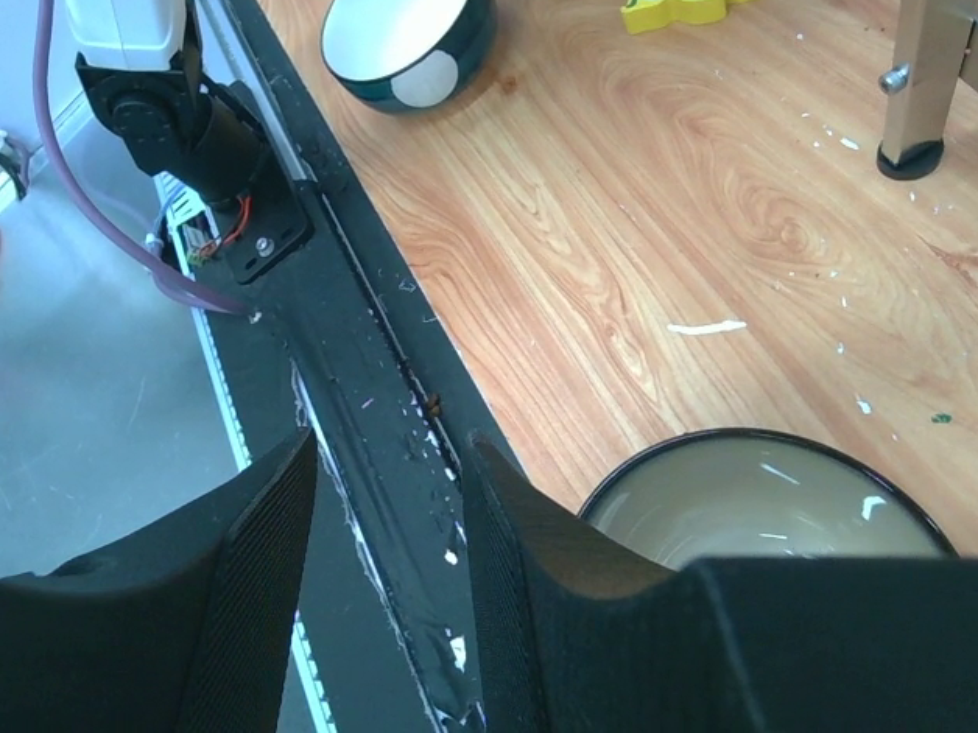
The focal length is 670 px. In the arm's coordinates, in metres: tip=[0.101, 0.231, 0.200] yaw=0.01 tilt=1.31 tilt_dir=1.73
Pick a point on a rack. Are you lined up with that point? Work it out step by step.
Rack: at (950, 47)
Where the gripper would land if it went straight down: (607, 544)
Offset right in the picture ≈ 0.157 m
Offset up in the picture ≈ 0.152 m
Picture right, in the arm's axes = (cos(yaw), sin(yaw)) = (cos(0.01), sin(0.01)) = (1.000, 0.010)
Picture up, in the arm's axes = (-sin(yaw), cos(yaw)) = (-0.010, 1.000)
Move = offset right × picture right + offset up × picture up = 0.157 × (1.000, 0.010) + 0.152 × (-0.010, 1.000) = (0.155, 0.154) m
Target = tip + move = (0.101, 0.231) + (0.155, 0.154) = (0.256, 0.385) m
Distance to move = √(0.155² + 0.154²) = 0.218 m
Lined up (within 0.02 m)? 0.218 ≥ 0.02, so no
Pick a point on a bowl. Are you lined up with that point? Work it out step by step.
Bowl: at (404, 36)
Where the gripper would land if it went straight down: (607, 544)
Offset right in the picture ≈ -0.090 m
Offset up in the picture ≈ 0.330 m
Picture right, in the arm's axes = (cos(yaw), sin(yaw)) = (cos(0.01), sin(0.01)) = (1.000, 0.010)
Picture up, in the arm's axes = (-sin(yaw), cos(yaw)) = (-0.010, 1.000)
Move = offset right × picture right + offset up × picture up = -0.090 × (1.000, 0.010) + 0.330 × (-0.010, 1.000) = (-0.093, 0.329) m
Target = tip + move = (0.101, 0.231) + (-0.093, 0.329) = (0.008, 0.560) m
Distance to move = √((-0.093)² + 0.329²) = 0.342 m
Lined up (within 0.02 m)? 0.342 ≥ 0.02, so no
